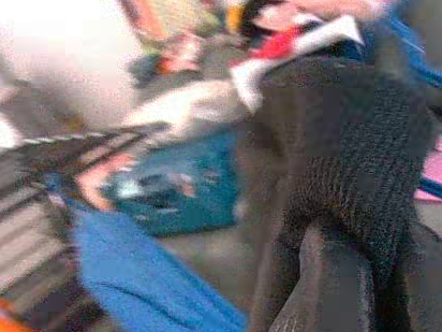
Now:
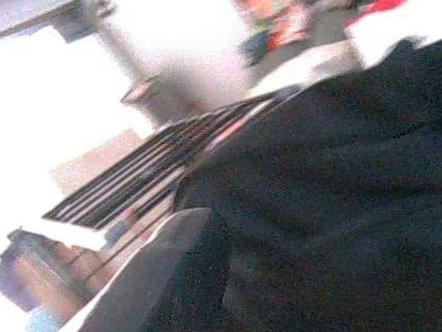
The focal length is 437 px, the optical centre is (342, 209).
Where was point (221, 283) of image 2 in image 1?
on the gripper
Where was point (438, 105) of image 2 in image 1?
moved
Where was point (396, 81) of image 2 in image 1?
moved
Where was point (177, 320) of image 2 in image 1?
on the gripper
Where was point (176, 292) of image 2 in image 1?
on the gripper
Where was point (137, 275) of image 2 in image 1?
on the gripper
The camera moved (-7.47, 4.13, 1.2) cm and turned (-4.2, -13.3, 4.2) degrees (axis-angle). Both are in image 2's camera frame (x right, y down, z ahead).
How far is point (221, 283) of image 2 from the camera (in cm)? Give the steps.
In image 1: it moves with the camera, so can't triangulate
Depth ≈ 8.1 cm
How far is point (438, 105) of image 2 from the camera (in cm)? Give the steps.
In image 1: it moved, so can't triangulate
Depth ≈ 8.7 cm
